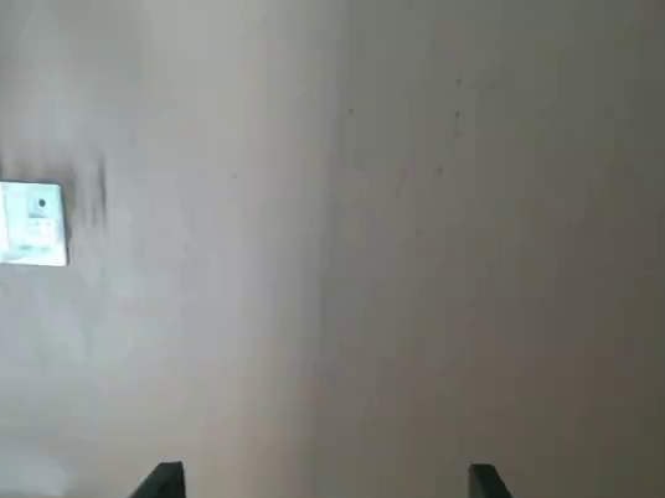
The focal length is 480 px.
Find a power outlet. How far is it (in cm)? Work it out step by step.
Location: (13, 223)
Edges: (13, 181), (13, 264)
Apparent size = 264 - 181 = 83 px
Physical size ≈ 10.3 cm
Depth = focal length × physical size / apparent size = 480 × 10.3 / 83 = 59.6 cm
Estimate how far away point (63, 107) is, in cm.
55.9
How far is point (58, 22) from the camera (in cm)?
53.9
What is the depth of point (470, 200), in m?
0.552
